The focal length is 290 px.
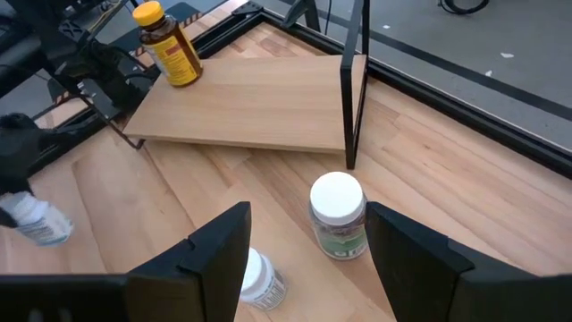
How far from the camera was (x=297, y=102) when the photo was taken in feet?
1.500

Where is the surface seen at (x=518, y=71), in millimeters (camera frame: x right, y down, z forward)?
(1224, -478, 1501)

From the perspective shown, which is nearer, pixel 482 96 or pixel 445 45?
pixel 482 96

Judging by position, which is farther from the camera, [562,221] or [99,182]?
[99,182]

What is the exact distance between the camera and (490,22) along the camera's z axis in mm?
1743

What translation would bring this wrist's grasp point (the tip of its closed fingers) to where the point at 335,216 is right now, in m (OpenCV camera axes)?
(0.037, 0.030, 0.157)

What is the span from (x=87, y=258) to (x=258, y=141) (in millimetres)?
315

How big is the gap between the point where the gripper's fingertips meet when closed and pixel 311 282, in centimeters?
26.8

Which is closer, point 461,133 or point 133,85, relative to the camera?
point 461,133

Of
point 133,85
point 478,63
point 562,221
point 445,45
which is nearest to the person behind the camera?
point 562,221

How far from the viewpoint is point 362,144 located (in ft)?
1.444

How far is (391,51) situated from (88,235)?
73.39 inches

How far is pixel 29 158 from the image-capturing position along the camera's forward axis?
346 millimetres

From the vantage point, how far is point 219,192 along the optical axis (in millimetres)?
450

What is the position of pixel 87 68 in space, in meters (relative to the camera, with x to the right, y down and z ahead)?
(-0.350, -0.168, 0.514)

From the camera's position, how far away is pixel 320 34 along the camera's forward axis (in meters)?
0.593

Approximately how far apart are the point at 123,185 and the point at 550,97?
5.965 feet

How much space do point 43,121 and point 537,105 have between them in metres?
1.907

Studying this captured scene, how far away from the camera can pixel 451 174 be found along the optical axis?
0.381m

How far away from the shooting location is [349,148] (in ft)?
1.246

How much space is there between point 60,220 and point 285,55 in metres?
0.487

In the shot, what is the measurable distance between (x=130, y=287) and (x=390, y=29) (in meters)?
2.231

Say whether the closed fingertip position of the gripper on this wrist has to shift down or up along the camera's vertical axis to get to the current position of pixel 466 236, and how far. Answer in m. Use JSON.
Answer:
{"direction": "down", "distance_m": 0.067}

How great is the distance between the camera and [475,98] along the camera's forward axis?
146.8 centimetres

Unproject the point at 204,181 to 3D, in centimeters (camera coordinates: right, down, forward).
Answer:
(-12.8, 2.9, 46.9)

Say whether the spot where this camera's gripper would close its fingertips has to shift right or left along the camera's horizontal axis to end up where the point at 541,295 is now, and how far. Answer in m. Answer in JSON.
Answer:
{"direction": "right", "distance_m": 0.028}

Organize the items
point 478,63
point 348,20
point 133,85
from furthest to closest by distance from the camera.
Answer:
point 348,20
point 478,63
point 133,85
